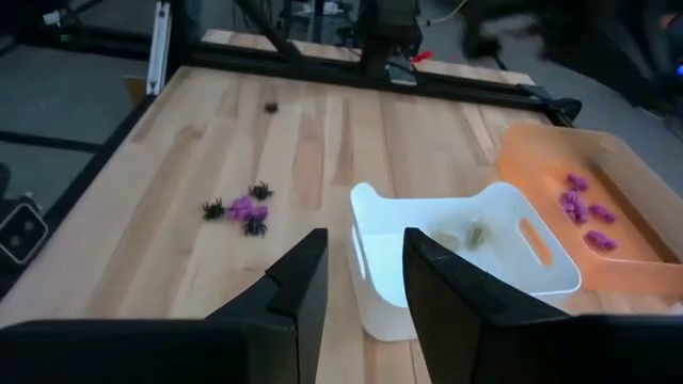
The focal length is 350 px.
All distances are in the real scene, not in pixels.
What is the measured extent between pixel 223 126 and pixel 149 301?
0.944 feet

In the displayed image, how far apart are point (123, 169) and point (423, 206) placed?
1.204 feet

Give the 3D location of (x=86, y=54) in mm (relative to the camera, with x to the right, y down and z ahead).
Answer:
(-464, -247, 632)

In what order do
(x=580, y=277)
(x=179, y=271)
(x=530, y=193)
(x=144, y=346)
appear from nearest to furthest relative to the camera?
(x=144, y=346), (x=580, y=277), (x=179, y=271), (x=530, y=193)

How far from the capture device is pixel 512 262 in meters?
0.38

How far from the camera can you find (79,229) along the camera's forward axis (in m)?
0.36

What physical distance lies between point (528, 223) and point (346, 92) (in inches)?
16.11

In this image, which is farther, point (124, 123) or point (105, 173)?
point (124, 123)

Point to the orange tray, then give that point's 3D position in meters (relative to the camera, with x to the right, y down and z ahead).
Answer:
[630, 175], at (0.433, -0.021, 0.512)

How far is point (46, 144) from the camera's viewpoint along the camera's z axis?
4.686ft

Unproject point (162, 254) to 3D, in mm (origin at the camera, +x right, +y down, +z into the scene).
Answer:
(-180, 66, 352)

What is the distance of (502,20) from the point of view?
9.81 inches

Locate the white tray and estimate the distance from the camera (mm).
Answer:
(387, 318), 281 mm

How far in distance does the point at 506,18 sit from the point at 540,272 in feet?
0.80

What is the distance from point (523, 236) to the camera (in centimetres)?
37.0

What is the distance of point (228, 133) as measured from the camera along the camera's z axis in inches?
20.10

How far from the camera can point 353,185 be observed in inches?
18.47

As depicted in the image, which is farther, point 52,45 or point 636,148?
point 636,148

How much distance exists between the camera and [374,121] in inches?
23.42
